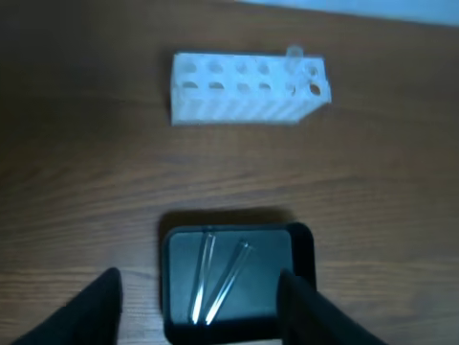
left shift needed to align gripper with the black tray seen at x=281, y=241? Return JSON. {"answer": false}
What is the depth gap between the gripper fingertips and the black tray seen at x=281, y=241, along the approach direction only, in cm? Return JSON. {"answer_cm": 26.0}
